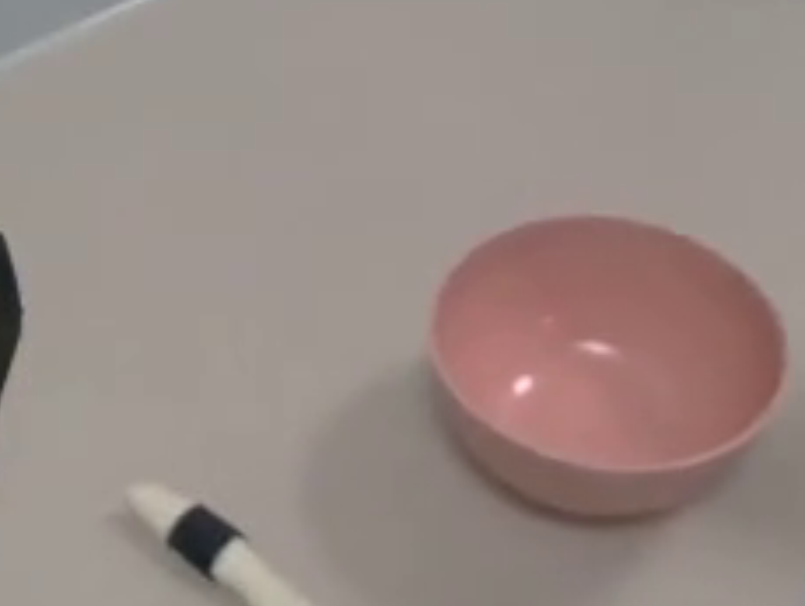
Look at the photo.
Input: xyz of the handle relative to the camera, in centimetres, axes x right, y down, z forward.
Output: (-6.8, 8.9, 48.9)
